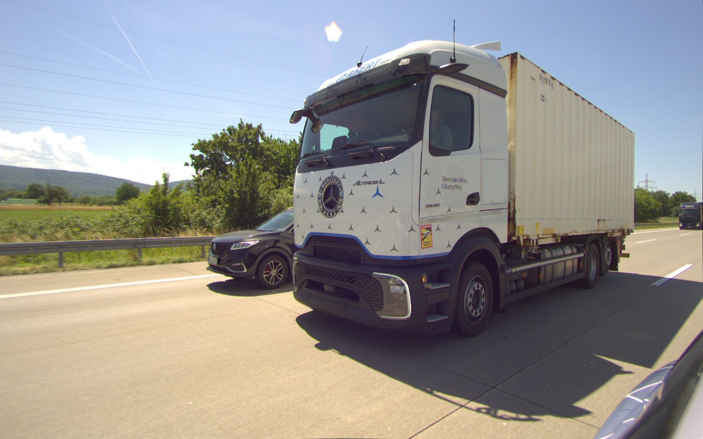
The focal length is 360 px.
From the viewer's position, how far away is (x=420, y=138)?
170 inches

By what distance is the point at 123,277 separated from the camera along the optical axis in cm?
857

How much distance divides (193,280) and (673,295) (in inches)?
387

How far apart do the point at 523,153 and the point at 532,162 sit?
1.13ft

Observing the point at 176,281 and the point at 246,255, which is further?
the point at 176,281

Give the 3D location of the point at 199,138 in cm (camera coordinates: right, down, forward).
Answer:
(-1284, -645, 3153)

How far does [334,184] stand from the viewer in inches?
210

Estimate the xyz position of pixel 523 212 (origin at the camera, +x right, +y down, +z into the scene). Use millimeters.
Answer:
(2612, -44, 5367)

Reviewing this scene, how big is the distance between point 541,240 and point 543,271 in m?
0.83

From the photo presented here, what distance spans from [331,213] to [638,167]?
9477 mm

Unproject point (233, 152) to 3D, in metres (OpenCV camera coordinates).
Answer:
(-8.76, -4.67, 28.14)

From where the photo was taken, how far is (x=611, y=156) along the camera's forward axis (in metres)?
8.38

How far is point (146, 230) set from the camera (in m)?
18.7

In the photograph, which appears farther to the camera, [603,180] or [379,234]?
[603,180]

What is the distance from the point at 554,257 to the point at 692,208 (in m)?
66.8

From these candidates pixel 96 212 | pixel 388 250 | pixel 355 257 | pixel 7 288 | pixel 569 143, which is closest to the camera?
pixel 388 250

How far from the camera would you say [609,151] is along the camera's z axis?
826 centimetres

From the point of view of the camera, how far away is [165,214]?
19365 millimetres

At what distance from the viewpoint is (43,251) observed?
403 inches

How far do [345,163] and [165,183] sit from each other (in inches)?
694

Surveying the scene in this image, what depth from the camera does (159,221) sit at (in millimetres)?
19209

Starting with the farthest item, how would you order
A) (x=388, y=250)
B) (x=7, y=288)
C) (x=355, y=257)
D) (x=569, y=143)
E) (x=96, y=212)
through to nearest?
1. (x=96, y=212)
2. (x=7, y=288)
3. (x=569, y=143)
4. (x=355, y=257)
5. (x=388, y=250)

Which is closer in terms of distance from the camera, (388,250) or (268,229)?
(388,250)
